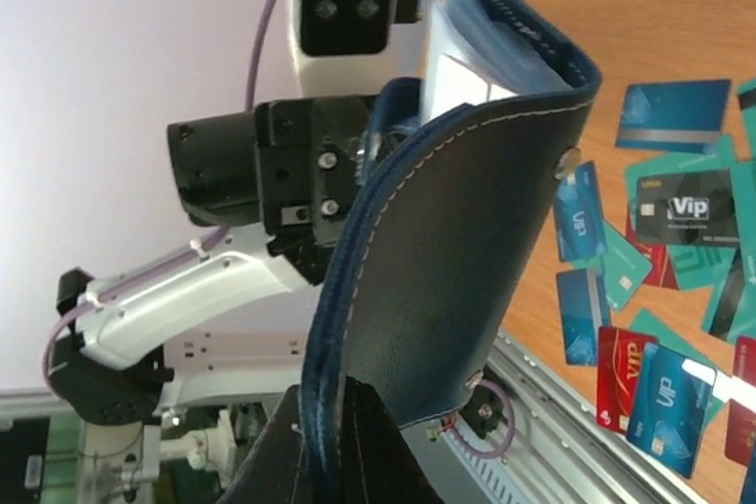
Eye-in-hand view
**Question:** If a rail moved the gripper sideways until it reached the blue credit card at x=677, y=117, would it carry the gripper right or left in the camera image?
**Answer:** right

**Question:** In the camera's view, would moving the gripper a little to the left bring it sideways nearer to the blue credit card at x=677, y=117?
**Answer:** no

**Question:** To tow the black card at x=686, y=208 further from the centre of the photo, which side of it should the rope be tied to, left or right?
**Answer:** right

